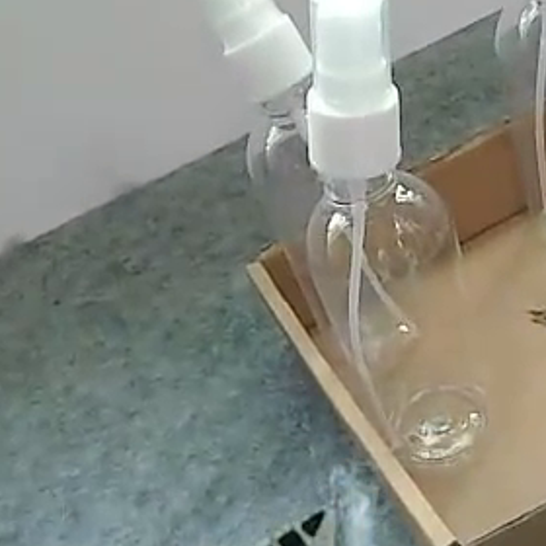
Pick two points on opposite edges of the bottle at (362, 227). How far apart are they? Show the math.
Real span ≈ 3.7 cm
Endpoints: (308, 242), (443, 205)
Apparent span = sqrt((443 - 308)^2 + (242 - 205)^2) = 140 px
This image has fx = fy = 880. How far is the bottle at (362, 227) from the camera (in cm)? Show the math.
Depth = focal length * real span / apparent span = 880 * 3.7 / 140 = 23.3 cm
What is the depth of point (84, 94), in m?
0.423
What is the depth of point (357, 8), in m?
0.187
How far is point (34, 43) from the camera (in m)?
0.401
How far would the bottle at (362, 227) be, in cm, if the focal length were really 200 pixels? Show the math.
Depth = focal length * real span / apparent span = 200 * 3.7 / 140 = 5.3 cm
